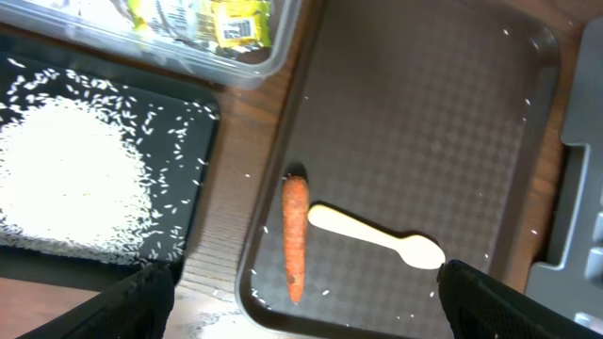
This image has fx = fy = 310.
Is the Euclidean distance from the gripper fingertips to the smooth yellow spoon at (x=421, y=253) at most 46 centimeters? Answer: yes
To reach the smooth yellow spoon at (x=421, y=253), which vertical direction in the picture must the carrot at (x=296, y=191) travel? Answer: down
The smooth yellow spoon at (x=421, y=253) stays where it is. Does the carrot at (x=296, y=191) need to be moved left or right to reach it? Answer: right
